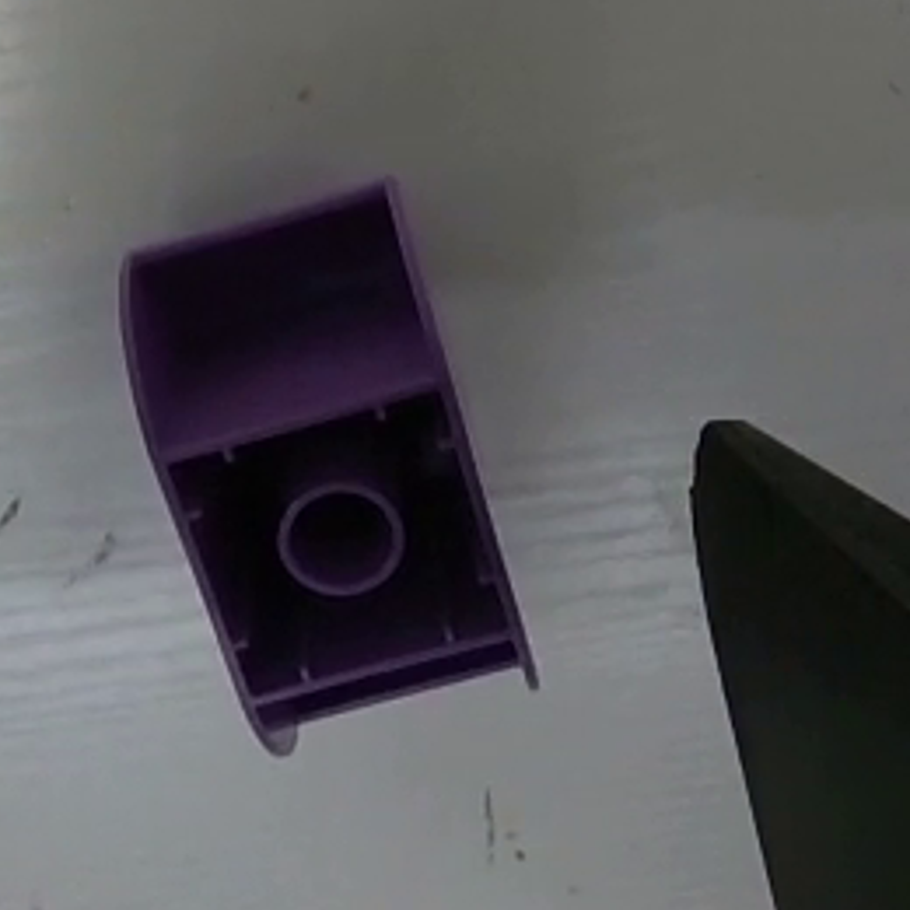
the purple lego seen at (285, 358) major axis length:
6 cm
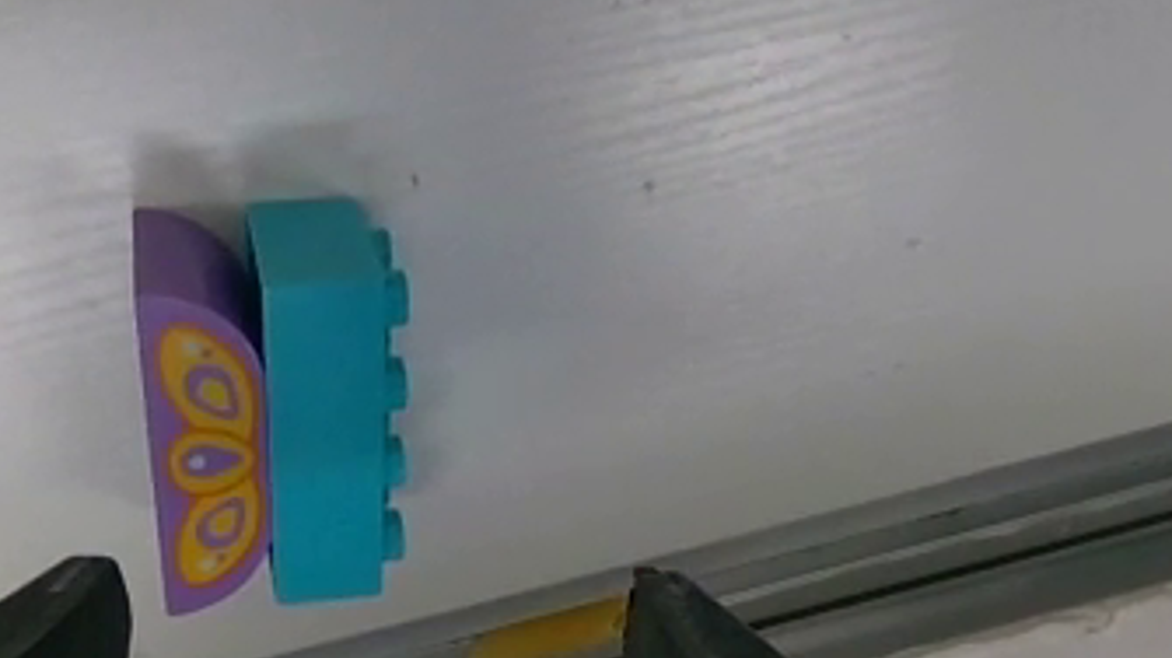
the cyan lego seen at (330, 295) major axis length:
7 cm
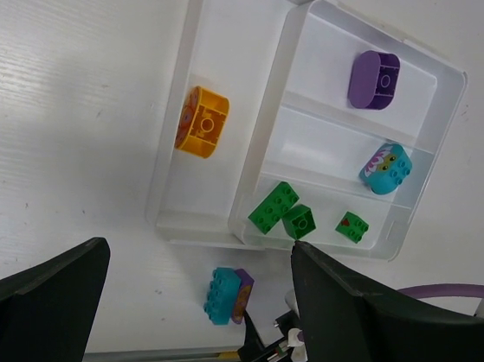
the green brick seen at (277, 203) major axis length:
6 cm
